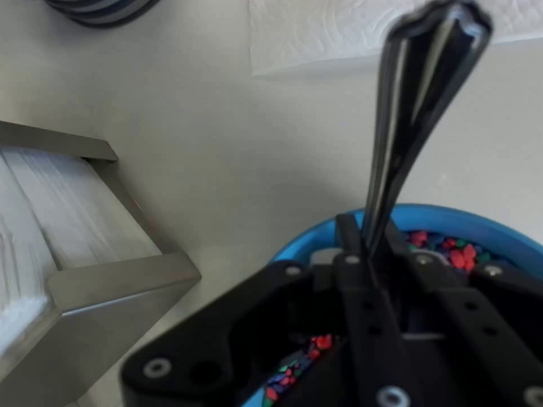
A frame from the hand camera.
**Would you say the point at 5,157 sits under 50 cm away from the camera? Write 1 for yes and 0 for no.**
1

**Would you say the point at 231,280 sits under 20 cm away from the camera? Write 1 for yes and 0 for no.**
0

**Would you say the point at 537,34 sits under 9.6 cm away from the camera? Write 1 for yes and 0 for no.**
0

**Would you say the point at 542,120 sits under 40 cm away from the camera? Write 1 for yes and 0 for no.**
1

**Would you say the point at 183,346 sits under 20 cm away from the camera? Write 1 for yes and 0 for no.**
1

**Would you say the point at 410,364 sits under 6 cm away from the camera? Write 1 for yes and 0 for no.**
0

**Kindly provide the distance between the point at 537,34 and the point at 231,280. Report lengths in centimetres.**
23.1 cm

